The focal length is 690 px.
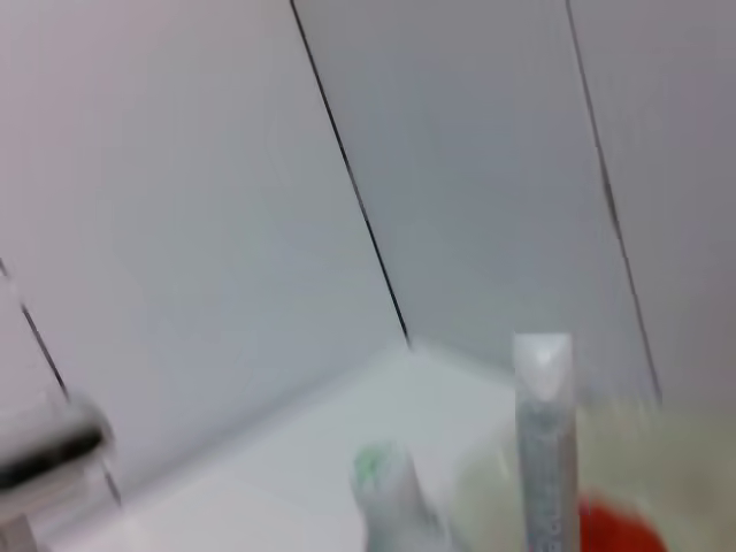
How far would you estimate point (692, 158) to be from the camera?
18.34 inches

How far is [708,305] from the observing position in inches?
19.96

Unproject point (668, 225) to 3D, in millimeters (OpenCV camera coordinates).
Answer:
(211, -37, 506)

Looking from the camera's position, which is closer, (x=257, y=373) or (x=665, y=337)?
(x=665, y=337)

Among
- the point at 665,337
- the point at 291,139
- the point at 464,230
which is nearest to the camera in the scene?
the point at 665,337

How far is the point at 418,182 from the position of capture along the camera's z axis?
769 millimetres

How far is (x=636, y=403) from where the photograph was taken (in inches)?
24.04

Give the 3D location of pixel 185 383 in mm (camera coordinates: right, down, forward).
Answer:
(-227, 127, 836)

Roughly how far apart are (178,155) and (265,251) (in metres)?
0.150

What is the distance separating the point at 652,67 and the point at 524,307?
0.294m

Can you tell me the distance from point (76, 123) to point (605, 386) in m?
0.594

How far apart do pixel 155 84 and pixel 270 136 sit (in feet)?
0.459

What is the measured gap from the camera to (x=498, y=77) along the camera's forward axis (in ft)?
1.927

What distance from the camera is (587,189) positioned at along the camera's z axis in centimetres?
55.9

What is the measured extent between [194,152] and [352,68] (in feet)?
0.665

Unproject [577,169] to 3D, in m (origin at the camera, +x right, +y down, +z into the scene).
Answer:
(0.161, -0.086, 0.558)

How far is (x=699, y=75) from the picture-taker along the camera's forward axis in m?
0.436

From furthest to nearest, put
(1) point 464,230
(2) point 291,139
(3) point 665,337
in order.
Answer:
(2) point 291,139 → (1) point 464,230 → (3) point 665,337

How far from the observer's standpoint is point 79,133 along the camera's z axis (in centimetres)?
74.1

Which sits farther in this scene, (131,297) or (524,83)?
(131,297)

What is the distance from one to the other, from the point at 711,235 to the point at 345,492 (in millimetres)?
379

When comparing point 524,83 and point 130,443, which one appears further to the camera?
point 130,443

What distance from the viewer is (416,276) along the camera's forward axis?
0.865m
